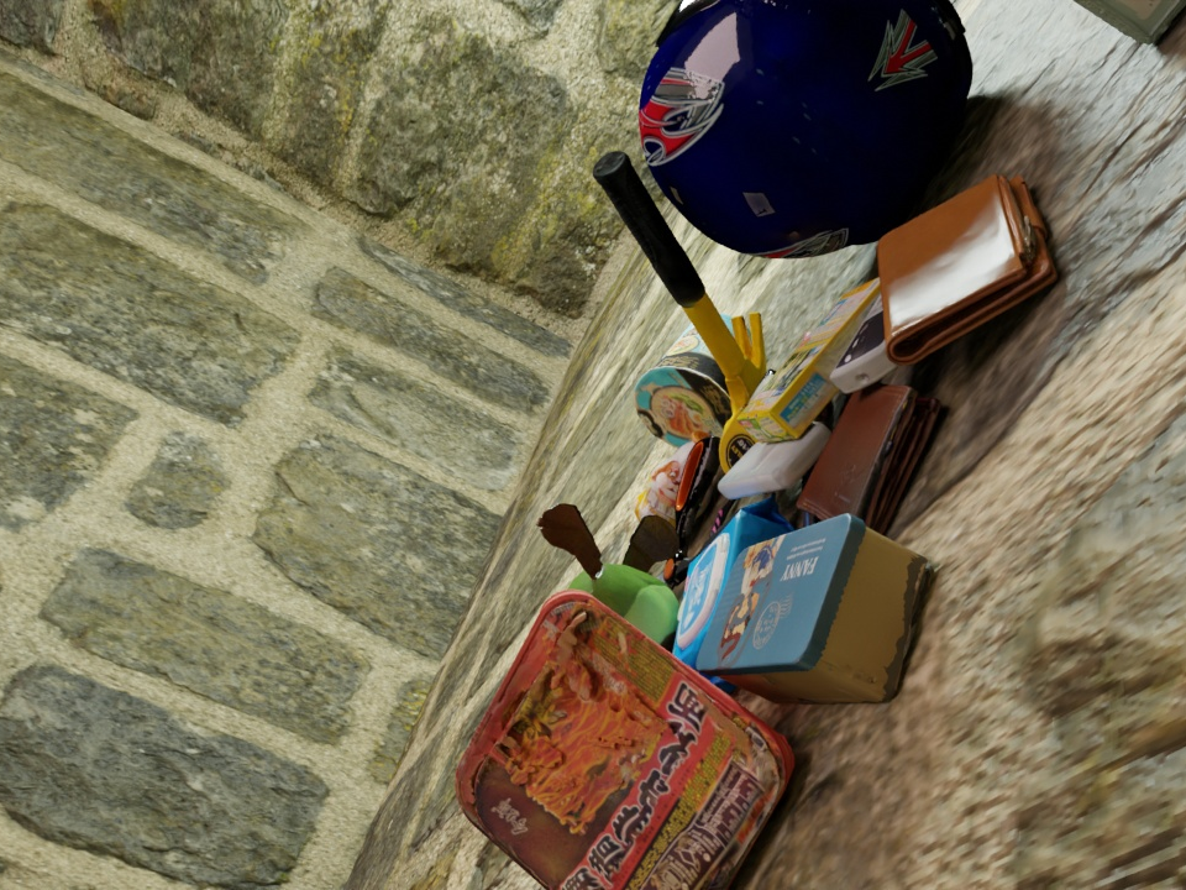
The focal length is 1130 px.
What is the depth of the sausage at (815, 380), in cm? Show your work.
Edge pixels: (806, 336), (806, 426)
Physical size across the line of sight ≈ 7.4 cm
Apparent size = 426 − 336 = 90 px
Depth = focal length × physical size / apparent size = 1130 × 7.4 / 90 = 92.9 cm
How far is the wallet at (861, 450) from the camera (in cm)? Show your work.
Edge pixels: (892, 384), (826, 519)
Physical size across the line of sight ≈ 9.7 cm
Apparent size = √((892 − 826)² + (519 − 384)²) = 150 px
Depth = focal length × physical size / apparent size = 1130 × 9.7 / 150 = 73.1 cm
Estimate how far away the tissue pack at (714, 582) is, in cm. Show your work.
Edge pixels: (775, 504), (672, 651)
Physical size across the line of sight ≈ 12.7 cm
Apparent size = √((775 − 672)² + (651 − 504)²) = 179 px
Depth = focal length × physical size / apparent size = 1130 × 12.7 / 179 = 80.2 cm
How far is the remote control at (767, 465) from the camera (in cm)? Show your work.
Edge pixels: (718, 484), (825, 445)
Physical size across the line of sight ≈ 8.5 cm
Apparent size = √((825 − 718)² + (484 − 445)²) = 114 px
Depth = focal length × physical size / apparent size = 1130 × 8.5 / 114 = 84.3 cm
